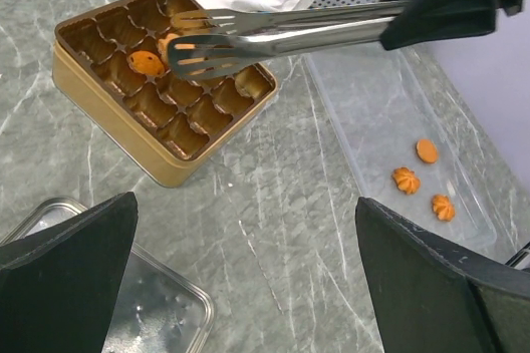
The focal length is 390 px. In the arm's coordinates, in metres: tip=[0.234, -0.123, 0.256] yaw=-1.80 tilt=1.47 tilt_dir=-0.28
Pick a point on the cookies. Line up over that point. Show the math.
Cookies: pixel (147, 64)
Spot straight below the gripper: (125, 316)
Error right in the image ≈ -0.034 m (measured in the arm's xy plane; from this camera angle, the point appears right of the landing spot)
Error up in the image ≈ 0.239 m
Image right, in the arm's axes = (cos(yaw), sin(yaw)) = (cos(-1.80), sin(-1.80)) = (-0.227, -0.974)
Image up, in the arm's axes = (-sin(yaw), cos(yaw)) = (0.974, -0.227)
Move = error right * image right + error up * image up = -0.034 * (-0.227, -0.974) + 0.239 * (0.974, -0.227) = (0.241, -0.021) m
Goal = tip + move = (0.234, -0.123) + (0.241, -0.021) = (0.475, -0.144) m
Length of the move = sqrt(0.241^2 + (-0.021)^2) = 0.242 m
Already lined up (within 0.02 m)? 0.242 >= 0.02, so no
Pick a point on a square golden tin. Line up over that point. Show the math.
Square golden tin: pixel (106, 106)
Spot straight below the gripper: (125, 316)
Error right in the image ≈ -0.060 m
Error up in the image ≈ 0.175 m
Image right, in the arm's axes = (cos(yaw), sin(yaw)) = (cos(-1.80), sin(-1.80)) = (-0.227, -0.974)
Image up, in the arm's axes = (-sin(yaw), cos(yaw)) = (0.974, -0.227)
Move = error right * image right + error up * image up = -0.060 * (-0.227, -0.974) + 0.175 * (0.974, -0.227) = (0.184, 0.019) m
Goal = tip + move = (0.234, -0.123) + (0.184, 0.019) = (0.418, -0.104) m
Length of the move = sqrt(0.184^2 + 0.019^2) = 0.185 m
Already lined up (within 0.02 m)? 0.185 >= 0.02, so no
